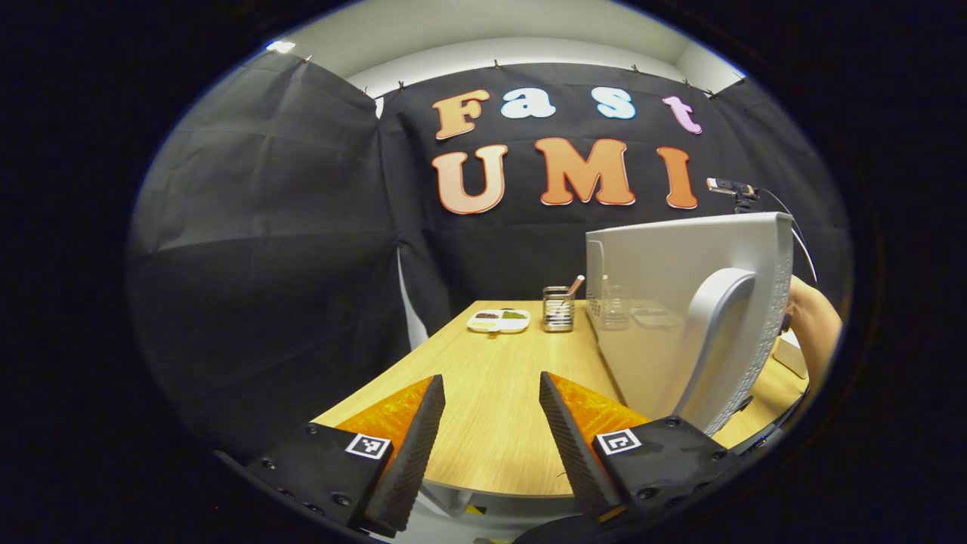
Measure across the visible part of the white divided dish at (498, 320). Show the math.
True size ≈ 16.5 cm
Edges: (468, 321), (529, 321)
Apparent size = 529 − 468 = 61 px
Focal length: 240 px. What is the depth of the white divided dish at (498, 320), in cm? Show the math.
Depth = focal length × true size / apparent size = 240 × 16.5 / 61 = 64.9 cm
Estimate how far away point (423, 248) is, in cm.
105.4
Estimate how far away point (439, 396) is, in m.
0.125
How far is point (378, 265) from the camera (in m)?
0.889
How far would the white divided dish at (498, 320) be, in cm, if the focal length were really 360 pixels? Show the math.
Depth = focal length × true size / apparent size = 360 × 16.5 / 61 = 97.4 cm
